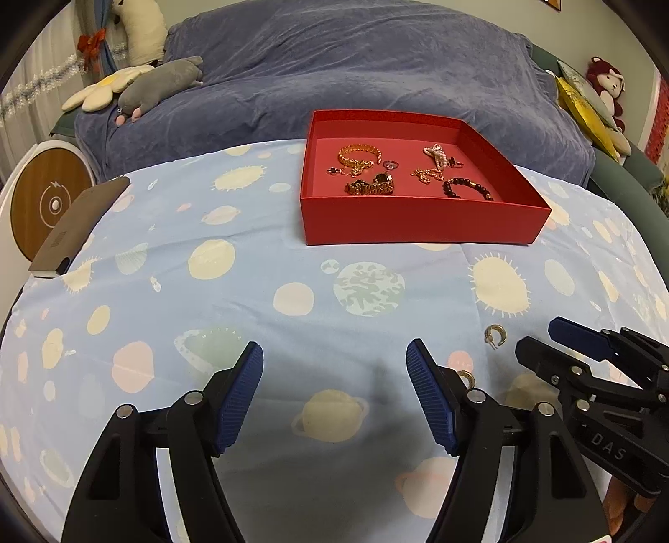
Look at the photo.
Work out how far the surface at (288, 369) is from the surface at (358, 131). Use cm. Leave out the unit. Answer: 34.8
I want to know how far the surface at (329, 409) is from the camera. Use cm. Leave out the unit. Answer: 13.9
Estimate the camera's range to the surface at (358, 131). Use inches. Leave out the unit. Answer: 13.7
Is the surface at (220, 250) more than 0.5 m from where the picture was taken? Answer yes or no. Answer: No
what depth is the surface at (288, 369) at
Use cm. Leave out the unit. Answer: 15.4
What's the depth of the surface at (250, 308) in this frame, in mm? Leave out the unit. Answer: 180
